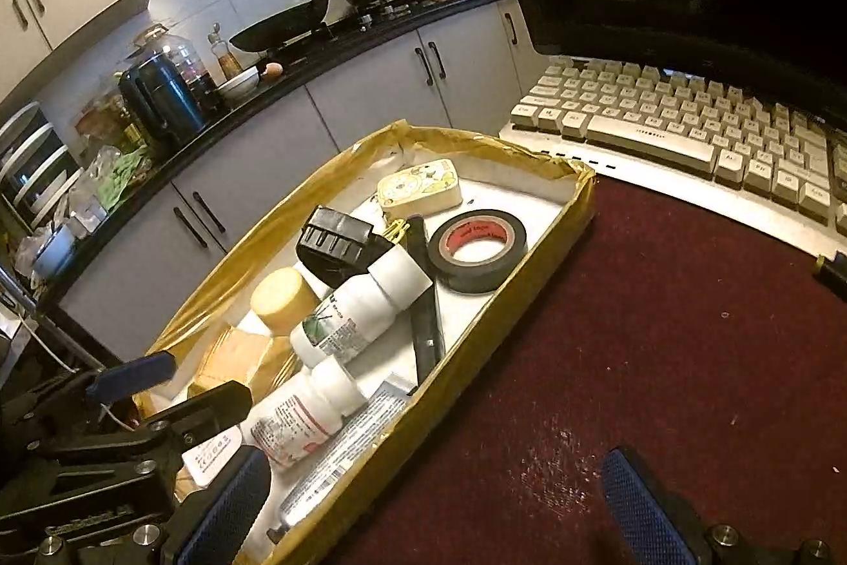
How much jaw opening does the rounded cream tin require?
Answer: In reality, the rounded cream tin is 60 mm wide.
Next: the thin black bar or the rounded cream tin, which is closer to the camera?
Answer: For the thin black bar versus the rounded cream tin, closer to the camera is the thin black bar.
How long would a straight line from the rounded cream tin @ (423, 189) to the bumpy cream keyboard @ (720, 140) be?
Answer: A string stretched from the rounded cream tin to the bumpy cream keyboard would measure 229 mm.
